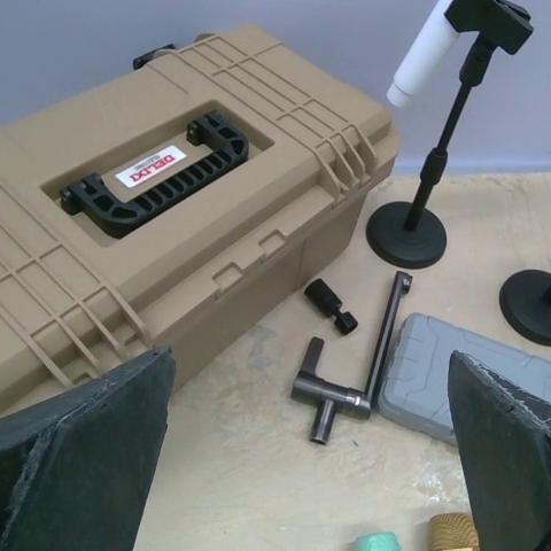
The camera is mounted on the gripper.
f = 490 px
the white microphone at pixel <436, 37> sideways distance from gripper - Right 9.7 centimetres
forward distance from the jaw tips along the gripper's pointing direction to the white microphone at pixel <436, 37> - 36.9 centimetres
